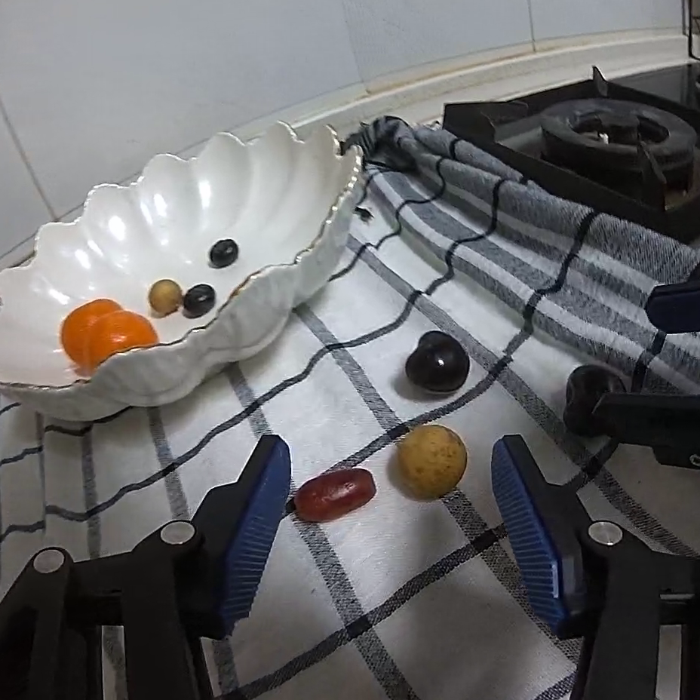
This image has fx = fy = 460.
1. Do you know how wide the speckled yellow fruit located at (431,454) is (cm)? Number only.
2.5
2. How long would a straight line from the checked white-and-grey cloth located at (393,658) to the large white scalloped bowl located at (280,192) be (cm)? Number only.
31.7
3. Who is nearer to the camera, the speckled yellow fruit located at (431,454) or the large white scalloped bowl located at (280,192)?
speckled yellow fruit
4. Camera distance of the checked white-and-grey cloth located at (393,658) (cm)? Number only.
12.5
